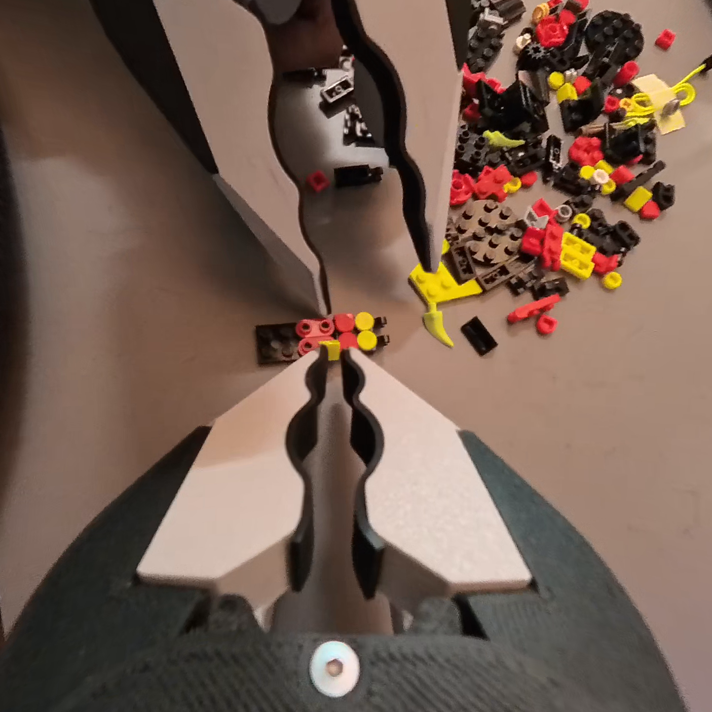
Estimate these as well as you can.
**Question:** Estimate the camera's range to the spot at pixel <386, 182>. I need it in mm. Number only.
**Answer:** 201

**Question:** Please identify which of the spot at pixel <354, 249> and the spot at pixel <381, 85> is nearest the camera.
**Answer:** spot at pixel <381, 85>

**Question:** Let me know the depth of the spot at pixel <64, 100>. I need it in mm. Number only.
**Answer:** 185

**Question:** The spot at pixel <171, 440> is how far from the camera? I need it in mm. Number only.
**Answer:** 155

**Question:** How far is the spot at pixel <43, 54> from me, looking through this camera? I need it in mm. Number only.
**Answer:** 189

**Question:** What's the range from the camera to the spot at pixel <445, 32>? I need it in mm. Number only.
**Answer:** 127

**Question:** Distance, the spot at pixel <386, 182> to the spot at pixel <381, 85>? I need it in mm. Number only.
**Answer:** 62

